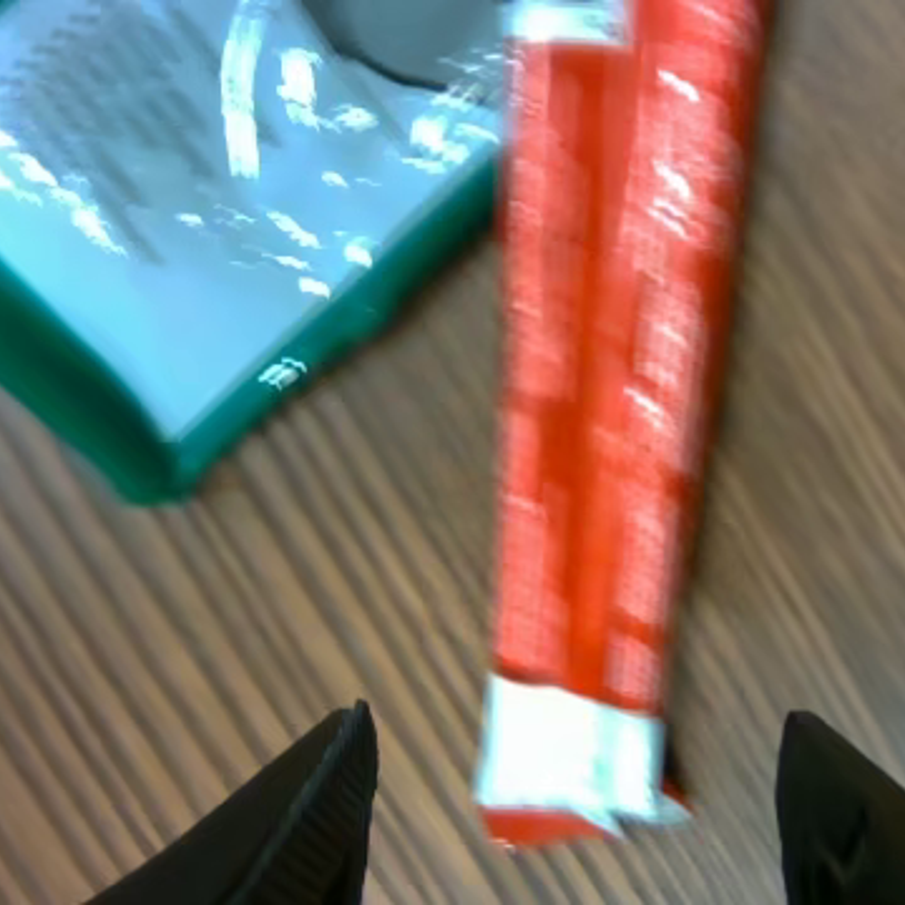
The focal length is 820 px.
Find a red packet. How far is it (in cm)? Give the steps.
Position in the image: (637, 74)
Endpoints: (504, 415), (705, 425)
Span in pixels = √((705 − 504)² + (425 − 415)²) = 201 px
Physical span ≈ 2.7 cm
Distance from the camera = focal length × physical span / span in pixels = 820 × 2.7 / 201 = 11.0 cm
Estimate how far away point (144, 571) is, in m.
0.14
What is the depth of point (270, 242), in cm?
11.7
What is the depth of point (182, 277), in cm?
12.0
